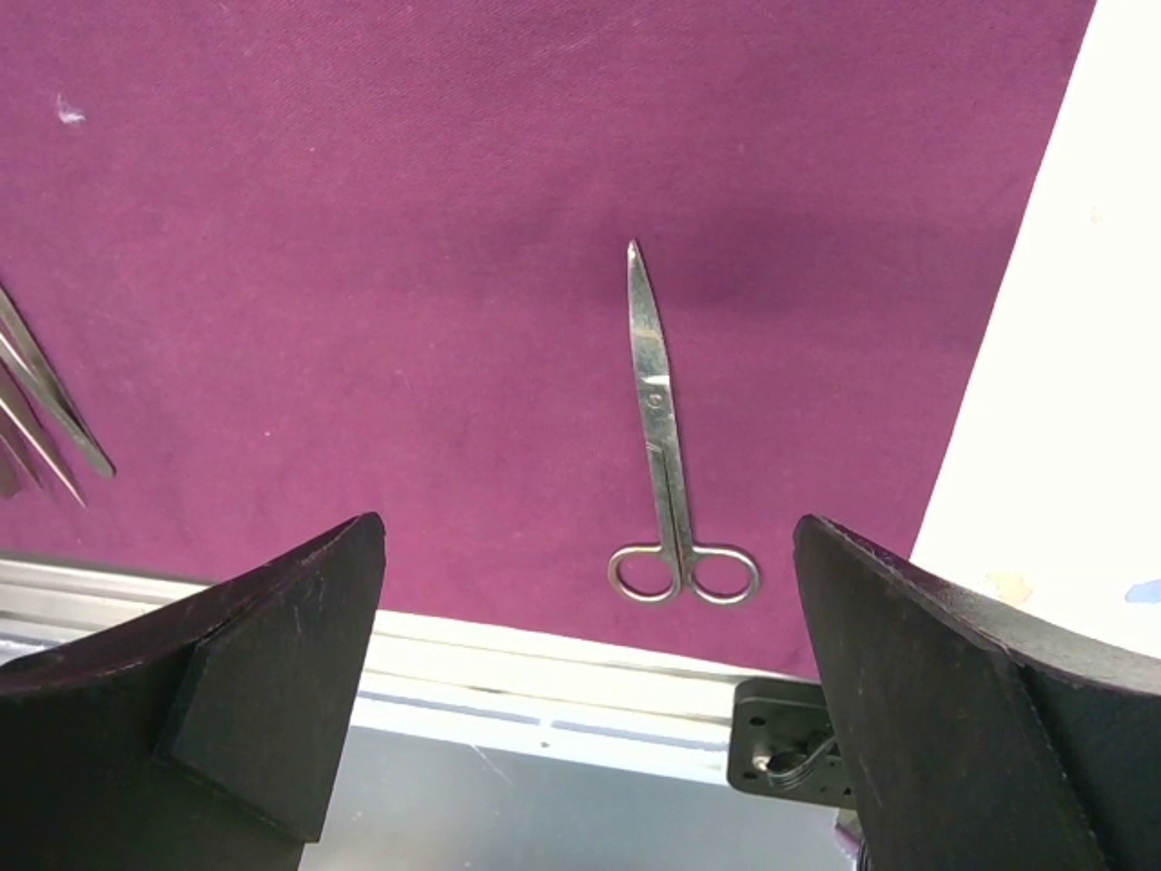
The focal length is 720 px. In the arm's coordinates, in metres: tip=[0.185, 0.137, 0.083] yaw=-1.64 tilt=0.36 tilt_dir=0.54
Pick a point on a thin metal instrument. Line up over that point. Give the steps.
Thin metal instrument: at (675, 548)
Going straight down, the gripper lands at: (644, 372)
Gap right in the picture ~ 0.014 m
Gap up in the picture ~ -0.068 m
Picture right, in the arm's axes = (cos(yaw), sin(yaw)) = (cos(-1.64), sin(-1.64)) = (-0.069, -0.998)
Picture up, in the arm's axes = (-sin(yaw), cos(yaw)) = (0.998, -0.069)
Move = gap right * picture right + gap up * picture up = 0.014 * (-0.069, -0.998) + (-0.068) * (0.998, -0.069) = (-0.069, -0.009) m
Target = tip + move = (0.185, 0.137) + (-0.069, -0.009) = (0.116, 0.128) m
Length of the move = sqrt((-0.069)**2 + (-0.009)**2) = 0.070 m
Lined up before moving (within 0.02 m)? 0.070 >= 0.02, so no
